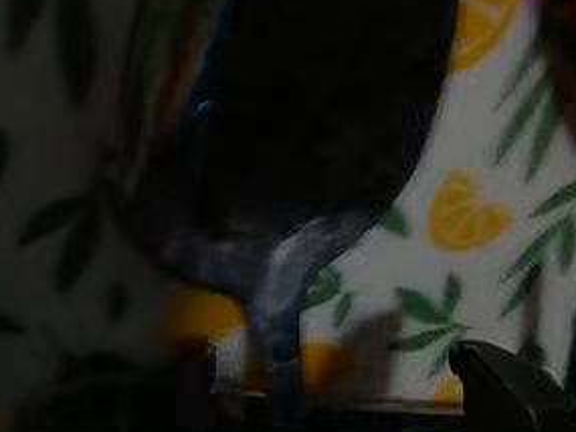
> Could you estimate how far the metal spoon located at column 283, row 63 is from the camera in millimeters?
96
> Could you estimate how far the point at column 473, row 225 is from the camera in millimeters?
133
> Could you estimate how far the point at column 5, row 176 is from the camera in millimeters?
95
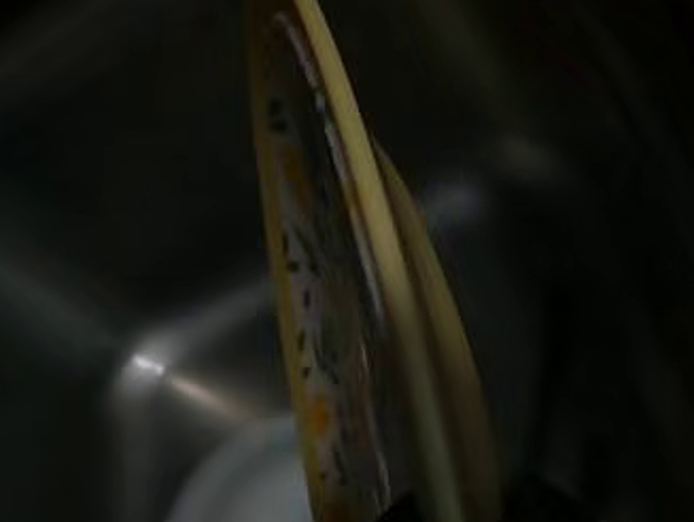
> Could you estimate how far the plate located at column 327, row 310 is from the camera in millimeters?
201
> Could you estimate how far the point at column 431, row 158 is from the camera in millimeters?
484
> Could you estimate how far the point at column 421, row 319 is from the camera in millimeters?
93
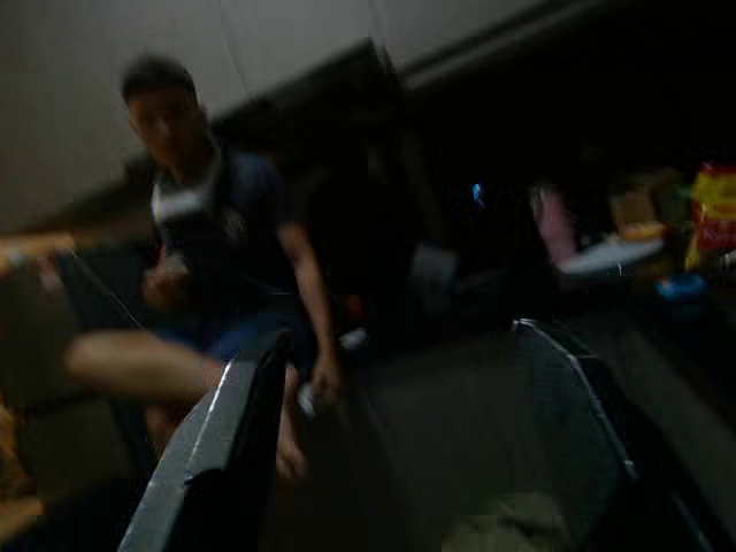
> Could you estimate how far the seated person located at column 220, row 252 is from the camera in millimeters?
1131
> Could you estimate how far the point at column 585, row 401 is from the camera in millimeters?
80
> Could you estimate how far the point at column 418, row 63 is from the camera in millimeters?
1162
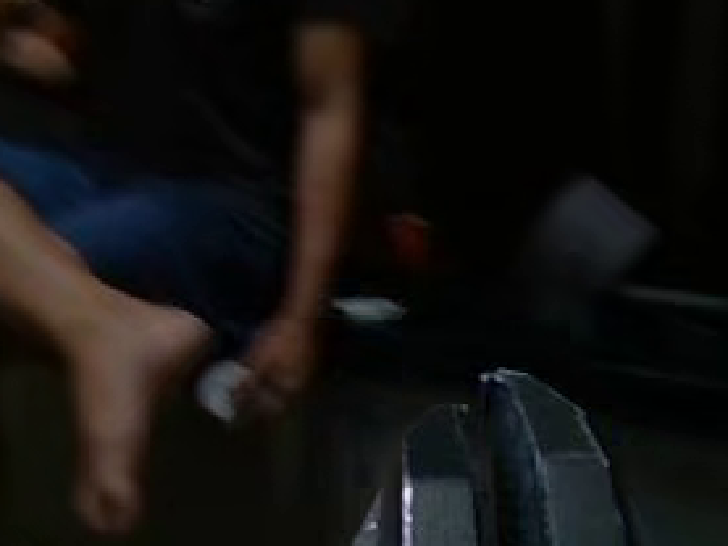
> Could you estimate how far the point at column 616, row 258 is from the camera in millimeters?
1041
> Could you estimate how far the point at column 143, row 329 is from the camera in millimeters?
923
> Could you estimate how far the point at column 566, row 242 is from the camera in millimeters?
1073
